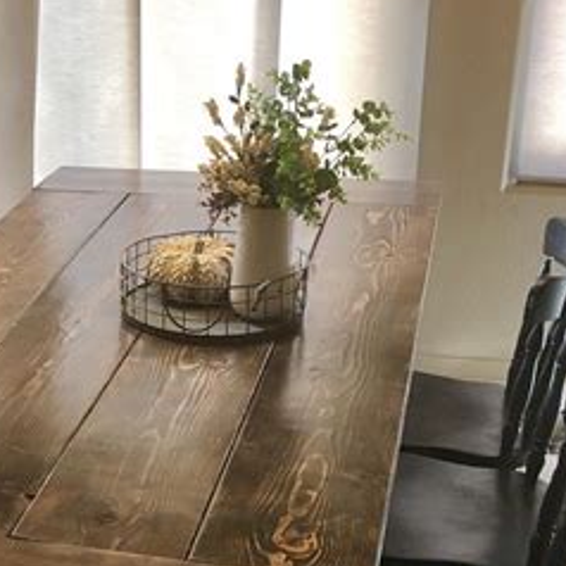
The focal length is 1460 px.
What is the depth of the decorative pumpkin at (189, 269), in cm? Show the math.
Endpoints: (145, 268), (233, 268)
Actual size ≈ 15.4 cm
Size in pixels = 233 - 145 = 88 px
Depth = focal length · actual size / size in pixels = 1460 · 15.4 / 88 = 255.5 cm
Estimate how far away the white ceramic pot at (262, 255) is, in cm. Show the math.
Endpoints: (269, 207), (260, 318)
Actual size ≈ 18.9 cm
Size in pixels = √((269 - 260)² + (318 - 207)²) = 111 px
Depth = focal length · actual size / size in pixels = 1460 · 18.9 / 111 = 248.6 cm
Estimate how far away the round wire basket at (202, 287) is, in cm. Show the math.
Endpoints: (119, 286), (307, 286)
Actual size ≈ 32.3 cm
Size in pixels = 307 - 119 = 188 px
Depth = focal length · actual size / size in pixels = 1460 · 32.3 / 188 = 250.8 cm
